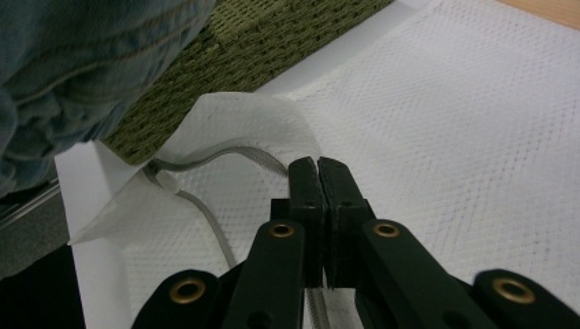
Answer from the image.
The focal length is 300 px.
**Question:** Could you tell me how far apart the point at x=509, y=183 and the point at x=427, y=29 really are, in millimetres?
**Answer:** About 196 millimetres.

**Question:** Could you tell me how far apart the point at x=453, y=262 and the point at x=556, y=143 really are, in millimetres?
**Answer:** About 128 millimetres.

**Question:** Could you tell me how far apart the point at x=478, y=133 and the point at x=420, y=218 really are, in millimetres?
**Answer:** About 93 millimetres.

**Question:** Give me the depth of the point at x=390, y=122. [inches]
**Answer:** About 10.7 inches.

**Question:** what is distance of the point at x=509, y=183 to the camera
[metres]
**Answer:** About 0.218 metres.

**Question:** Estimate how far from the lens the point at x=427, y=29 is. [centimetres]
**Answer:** About 32.6 centimetres.

